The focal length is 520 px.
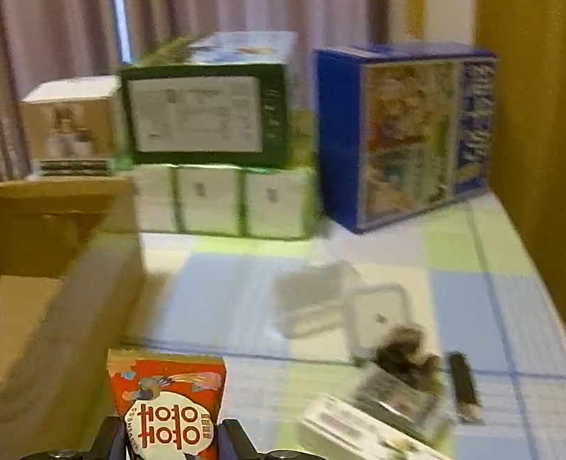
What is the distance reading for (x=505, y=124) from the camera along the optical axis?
81.8cm

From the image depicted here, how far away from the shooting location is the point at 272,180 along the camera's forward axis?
643 mm

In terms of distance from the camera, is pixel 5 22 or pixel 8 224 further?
pixel 5 22

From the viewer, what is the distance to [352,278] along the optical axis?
525 mm

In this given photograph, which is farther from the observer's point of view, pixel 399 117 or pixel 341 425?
pixel 399 117

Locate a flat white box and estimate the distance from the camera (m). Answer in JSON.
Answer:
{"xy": [376, 442], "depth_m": 0.368}

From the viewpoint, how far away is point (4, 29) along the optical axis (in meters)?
1.533

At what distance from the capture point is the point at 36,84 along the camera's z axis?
1637 millimetres

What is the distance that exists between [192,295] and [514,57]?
0.629 metres

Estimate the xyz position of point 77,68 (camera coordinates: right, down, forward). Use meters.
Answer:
(-0.666, -0.567, 1.636)

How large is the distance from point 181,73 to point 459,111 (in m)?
0.384

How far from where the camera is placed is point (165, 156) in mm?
646

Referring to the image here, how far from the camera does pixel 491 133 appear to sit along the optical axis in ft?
2.537

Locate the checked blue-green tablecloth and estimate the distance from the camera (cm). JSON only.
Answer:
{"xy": [489, 297], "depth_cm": 57.9}

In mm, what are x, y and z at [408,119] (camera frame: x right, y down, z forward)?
(166, -144, 664)

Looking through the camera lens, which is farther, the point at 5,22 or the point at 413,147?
the point at 5,22

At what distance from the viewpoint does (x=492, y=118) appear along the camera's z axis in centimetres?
76.1

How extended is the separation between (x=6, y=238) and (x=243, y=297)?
0.292m

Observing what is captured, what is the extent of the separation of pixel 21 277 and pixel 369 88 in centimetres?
48.1
